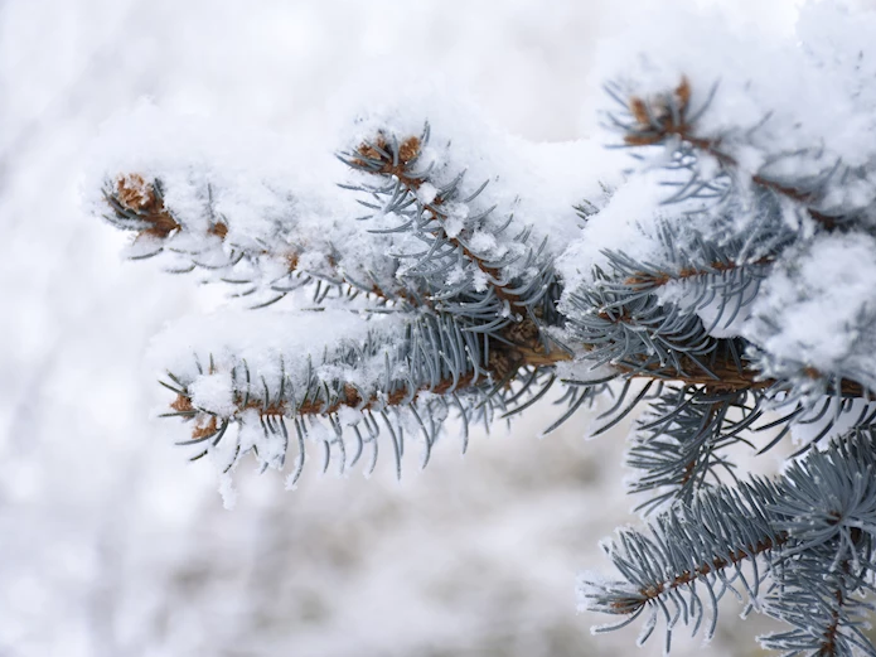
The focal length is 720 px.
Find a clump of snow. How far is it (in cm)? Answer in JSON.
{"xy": [269, 351], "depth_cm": 28.3}
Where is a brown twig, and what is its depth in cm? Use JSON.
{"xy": [432, 207], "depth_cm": 24.8}
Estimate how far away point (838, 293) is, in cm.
20.8
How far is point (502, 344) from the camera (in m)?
0.306
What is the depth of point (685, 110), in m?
0.187
